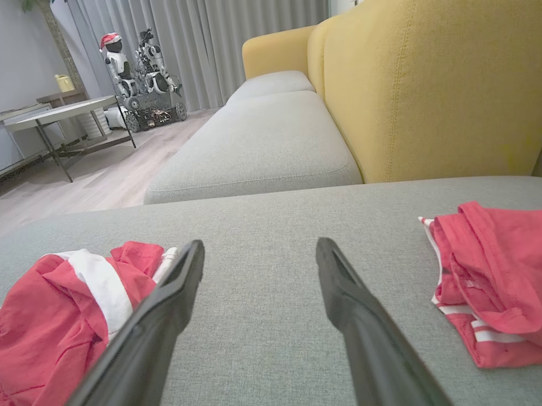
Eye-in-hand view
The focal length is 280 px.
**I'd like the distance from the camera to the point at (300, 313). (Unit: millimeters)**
From the viewpoint of this photo, the point at (300, 313) is 256 millimeters away.

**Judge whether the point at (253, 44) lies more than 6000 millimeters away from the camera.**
No.

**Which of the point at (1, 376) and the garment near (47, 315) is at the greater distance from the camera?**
Looking at the point at (1, 376) and the garment near (47, 315), the one further back is the garment near (47, 315).

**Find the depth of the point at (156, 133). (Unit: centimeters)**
The camera sees the point at (156, 133) at a depth of 300.2 centimeters.

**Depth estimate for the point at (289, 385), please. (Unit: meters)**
Looking through the camera, the point at (289, 385) is about 0.204 meters away.

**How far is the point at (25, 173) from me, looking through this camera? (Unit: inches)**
The point at (25, 173) lies at roughly 94.7 inches from the camera.

